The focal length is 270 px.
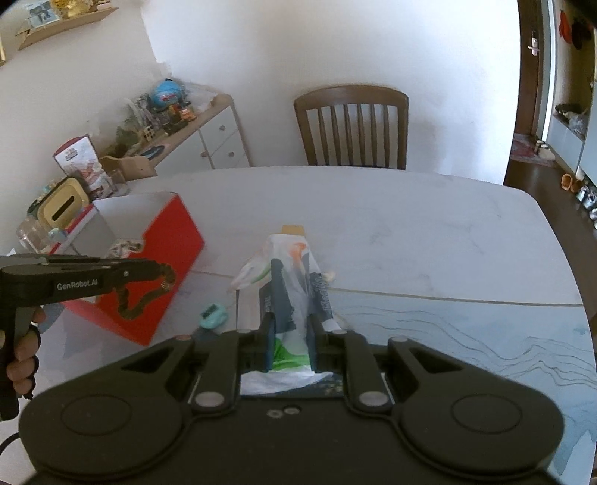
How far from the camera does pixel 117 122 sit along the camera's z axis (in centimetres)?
82.1

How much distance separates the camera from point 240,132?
1.247m

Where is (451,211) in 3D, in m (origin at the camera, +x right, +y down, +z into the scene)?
(0.260, -0.072, 0.398)

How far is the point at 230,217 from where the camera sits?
499 mm

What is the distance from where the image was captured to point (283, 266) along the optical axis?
0.154 metres

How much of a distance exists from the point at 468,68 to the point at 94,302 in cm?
128.6

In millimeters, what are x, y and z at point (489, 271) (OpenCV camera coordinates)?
(267, 21, 308)

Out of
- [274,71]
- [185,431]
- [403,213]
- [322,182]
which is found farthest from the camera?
[274,71]

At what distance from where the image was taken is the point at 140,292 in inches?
12.13

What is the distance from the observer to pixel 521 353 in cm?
22.2

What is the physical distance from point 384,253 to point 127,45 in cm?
134.8

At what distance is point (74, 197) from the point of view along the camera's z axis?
628 mm

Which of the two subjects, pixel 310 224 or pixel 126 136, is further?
pixel 126 136

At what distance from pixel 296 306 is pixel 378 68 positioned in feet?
3.600

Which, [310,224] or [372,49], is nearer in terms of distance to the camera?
[310,224]

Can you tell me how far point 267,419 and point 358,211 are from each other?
0.419m

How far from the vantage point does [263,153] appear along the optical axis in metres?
1.303

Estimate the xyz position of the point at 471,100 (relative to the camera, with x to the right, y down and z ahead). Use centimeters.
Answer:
(72.6, -62.9, 82.6)

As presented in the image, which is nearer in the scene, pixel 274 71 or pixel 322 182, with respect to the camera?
pixel 322 182

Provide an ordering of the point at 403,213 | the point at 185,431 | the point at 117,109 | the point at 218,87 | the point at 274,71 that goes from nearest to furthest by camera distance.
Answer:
the point at 185,431, the point at 403,213, the point at 117,109, the point at 274,71, the point at 218,87

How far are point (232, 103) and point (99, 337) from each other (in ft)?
3.708

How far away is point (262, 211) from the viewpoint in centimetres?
49.1

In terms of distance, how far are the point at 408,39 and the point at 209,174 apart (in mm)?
884
